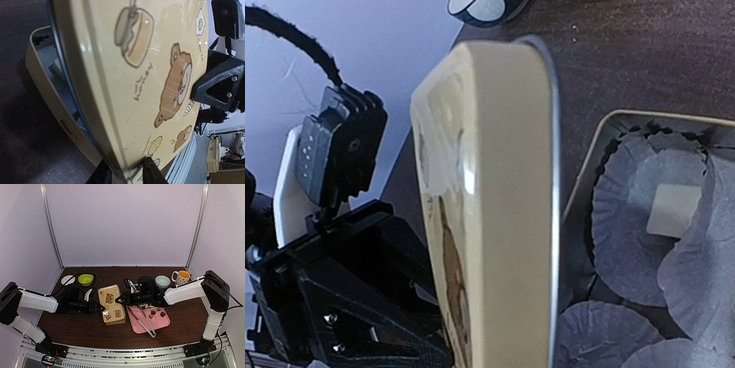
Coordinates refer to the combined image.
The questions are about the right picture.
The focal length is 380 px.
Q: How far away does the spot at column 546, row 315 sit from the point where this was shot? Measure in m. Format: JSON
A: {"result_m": 0.057}
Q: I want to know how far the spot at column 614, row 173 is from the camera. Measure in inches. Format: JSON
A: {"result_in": 7.7}
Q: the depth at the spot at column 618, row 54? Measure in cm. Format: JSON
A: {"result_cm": 26.3}
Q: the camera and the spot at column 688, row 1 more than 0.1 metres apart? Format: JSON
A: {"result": true}
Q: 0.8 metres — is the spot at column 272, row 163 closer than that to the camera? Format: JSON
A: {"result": true}
